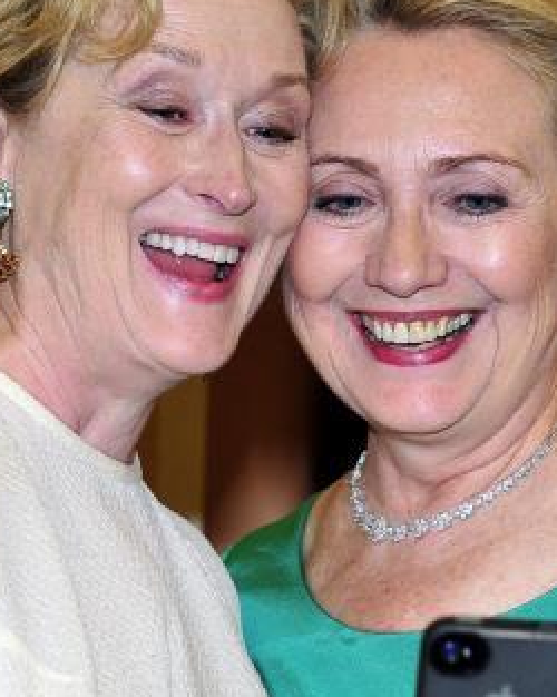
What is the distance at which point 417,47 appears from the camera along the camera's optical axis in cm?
190

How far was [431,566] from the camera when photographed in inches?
76.4

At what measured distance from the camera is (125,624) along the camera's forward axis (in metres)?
1.59

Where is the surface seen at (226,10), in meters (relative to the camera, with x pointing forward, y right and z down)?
(1.69, -0.04, -0.26)

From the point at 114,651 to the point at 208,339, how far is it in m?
0.28

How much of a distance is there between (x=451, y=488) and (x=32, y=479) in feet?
1.79

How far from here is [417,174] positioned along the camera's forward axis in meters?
1.87

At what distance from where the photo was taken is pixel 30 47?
5.32ft

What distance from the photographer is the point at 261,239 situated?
1.77m

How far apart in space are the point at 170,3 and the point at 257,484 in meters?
1.56

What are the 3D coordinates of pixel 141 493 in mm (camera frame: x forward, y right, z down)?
(1749, -110, 116)

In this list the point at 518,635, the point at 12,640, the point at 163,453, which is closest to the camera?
the point at 518,635

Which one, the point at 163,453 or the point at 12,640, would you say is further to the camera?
the point at 163,453

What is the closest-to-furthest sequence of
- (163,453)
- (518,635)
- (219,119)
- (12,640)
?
(518,635)
(12,640)
(219,119)
(163,453)

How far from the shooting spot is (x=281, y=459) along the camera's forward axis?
10.4 feet

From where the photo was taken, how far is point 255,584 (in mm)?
2024

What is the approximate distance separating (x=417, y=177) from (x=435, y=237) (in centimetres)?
5

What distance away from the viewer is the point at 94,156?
1.64m

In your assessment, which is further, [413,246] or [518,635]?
[413,246]

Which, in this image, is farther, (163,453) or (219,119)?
(163,453)

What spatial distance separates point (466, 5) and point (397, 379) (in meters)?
0.33

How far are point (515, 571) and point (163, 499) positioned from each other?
3.75 feet

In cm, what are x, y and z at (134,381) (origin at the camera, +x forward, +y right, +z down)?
(171, -11, 3)
